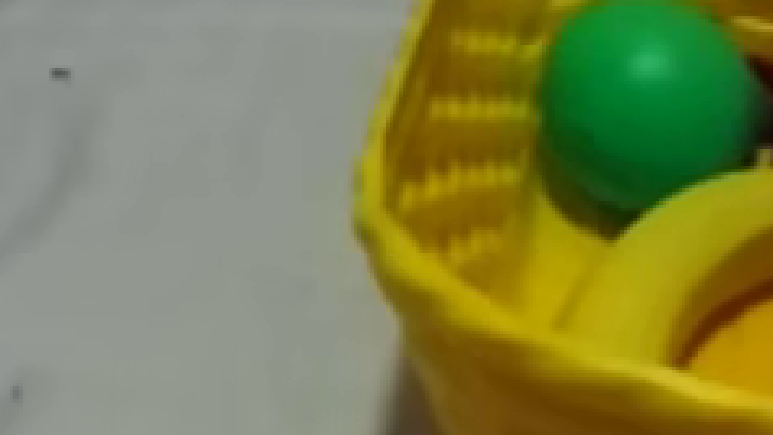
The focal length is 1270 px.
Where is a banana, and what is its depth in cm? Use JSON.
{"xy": [755, 222], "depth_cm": 32.9}
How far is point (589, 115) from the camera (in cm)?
34.0
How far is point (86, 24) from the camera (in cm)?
46.1
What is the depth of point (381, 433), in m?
0.329
